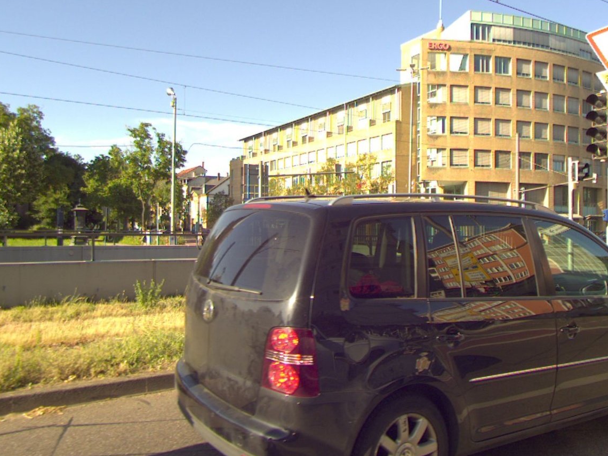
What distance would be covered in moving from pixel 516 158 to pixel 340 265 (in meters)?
73.3

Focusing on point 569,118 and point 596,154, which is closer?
point 596,154

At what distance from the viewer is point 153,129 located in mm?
55577

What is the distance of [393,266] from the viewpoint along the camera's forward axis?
2.93m

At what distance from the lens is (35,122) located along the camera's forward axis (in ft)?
193

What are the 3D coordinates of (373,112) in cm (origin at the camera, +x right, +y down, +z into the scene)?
(986, -1577, 7466)

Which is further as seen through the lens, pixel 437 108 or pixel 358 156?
pixel 358 156

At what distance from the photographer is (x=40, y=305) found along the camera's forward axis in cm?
770

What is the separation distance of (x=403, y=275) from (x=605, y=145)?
7912 millimetres

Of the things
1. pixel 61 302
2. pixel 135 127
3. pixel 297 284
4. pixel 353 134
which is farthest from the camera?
pixel 353 134

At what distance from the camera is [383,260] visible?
176 inches

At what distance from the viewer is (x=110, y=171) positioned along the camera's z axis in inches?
2478

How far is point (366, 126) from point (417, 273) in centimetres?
7324

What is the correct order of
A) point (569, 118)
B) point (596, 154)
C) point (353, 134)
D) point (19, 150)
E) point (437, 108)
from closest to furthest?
point (596, 154)
point (19, 150)
point (437, 108)
point (569, 118)
point (353, 134)

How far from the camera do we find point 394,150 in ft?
229

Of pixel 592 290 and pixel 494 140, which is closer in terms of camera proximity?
pixel 592 290

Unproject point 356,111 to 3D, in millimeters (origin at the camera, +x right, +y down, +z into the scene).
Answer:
(7823, -16683, 77775)

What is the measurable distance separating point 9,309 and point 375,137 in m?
68.3

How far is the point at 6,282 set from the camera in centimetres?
804

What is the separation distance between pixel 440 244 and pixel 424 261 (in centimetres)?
132

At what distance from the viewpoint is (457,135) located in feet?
197

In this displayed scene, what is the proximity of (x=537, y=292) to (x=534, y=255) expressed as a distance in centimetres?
23

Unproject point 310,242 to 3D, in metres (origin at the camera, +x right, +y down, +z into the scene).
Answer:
(0.03, 0.07, 2.53)
